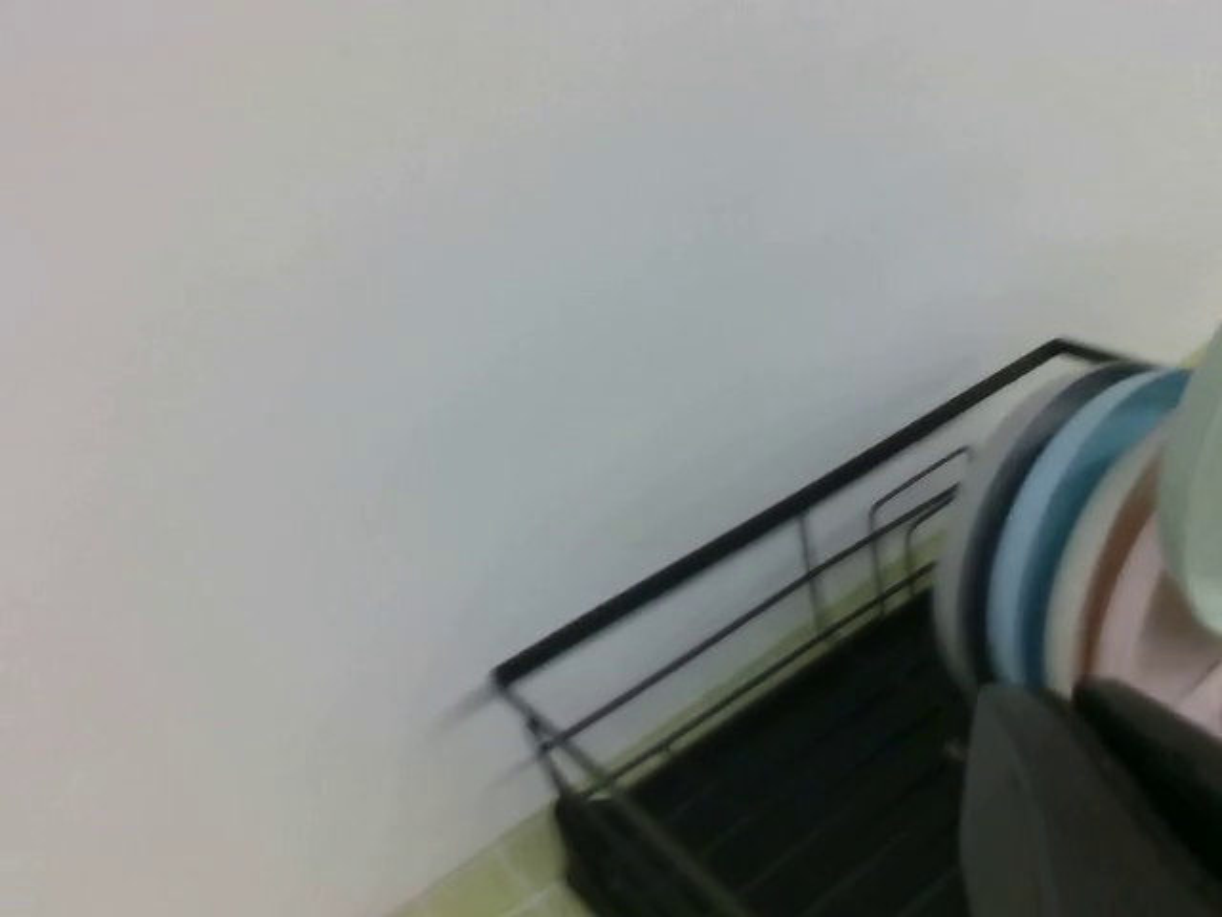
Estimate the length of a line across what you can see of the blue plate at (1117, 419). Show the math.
Physical span ≈ 14.2 cm
Edges: (993, 663), (1132, 376)
Apparent span = √((1132 − 993)² + (663 − 376)²) = 319 px
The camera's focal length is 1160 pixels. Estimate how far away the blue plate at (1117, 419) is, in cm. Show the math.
Distance = focal length × physical span ÷ apparent span = 1160 × 14.2 ÷ 319 = 51.6 cm
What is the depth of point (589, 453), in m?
0.55
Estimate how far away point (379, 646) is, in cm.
51.5
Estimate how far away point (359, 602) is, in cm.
50.1
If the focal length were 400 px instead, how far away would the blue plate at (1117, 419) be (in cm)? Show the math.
Distance = focal length × physical span ÷ apparent span = 400 × 14.2 ÷ 319 = 17.8 cm
